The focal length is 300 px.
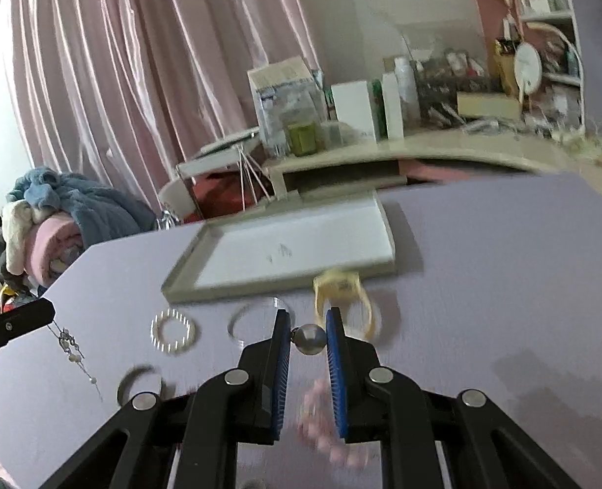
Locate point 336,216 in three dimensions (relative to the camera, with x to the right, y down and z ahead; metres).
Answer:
(0.056, -0.044, 0.471)

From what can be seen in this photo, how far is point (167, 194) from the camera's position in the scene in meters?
0.793

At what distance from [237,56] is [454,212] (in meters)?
1.037

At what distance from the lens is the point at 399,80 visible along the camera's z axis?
893mm

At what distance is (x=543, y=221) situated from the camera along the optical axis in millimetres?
321

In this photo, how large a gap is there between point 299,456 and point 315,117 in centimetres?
85.1

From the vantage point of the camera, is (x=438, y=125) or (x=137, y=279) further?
(x=438, y=125)

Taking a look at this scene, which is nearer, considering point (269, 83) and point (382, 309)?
point (382, 309)

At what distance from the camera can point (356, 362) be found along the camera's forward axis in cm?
8.3

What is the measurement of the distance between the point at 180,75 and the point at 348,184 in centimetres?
83.6

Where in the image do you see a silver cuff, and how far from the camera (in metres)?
(137, 383), 0.270 metres

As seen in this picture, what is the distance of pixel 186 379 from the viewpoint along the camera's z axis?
26.5 centimetres

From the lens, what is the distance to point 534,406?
0.492ft

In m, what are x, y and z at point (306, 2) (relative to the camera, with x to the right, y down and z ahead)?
(0.013, -0.851, 0.819)

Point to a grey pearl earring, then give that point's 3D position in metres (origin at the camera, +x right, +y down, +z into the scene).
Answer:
(310,338), at (0.004, 0.040, 0.126)

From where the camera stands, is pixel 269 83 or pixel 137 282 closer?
pixel 137 282

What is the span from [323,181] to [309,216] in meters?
0.429

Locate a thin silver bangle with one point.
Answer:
(255, 324)

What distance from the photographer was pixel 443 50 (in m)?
0.881

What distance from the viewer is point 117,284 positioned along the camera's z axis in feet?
1.557
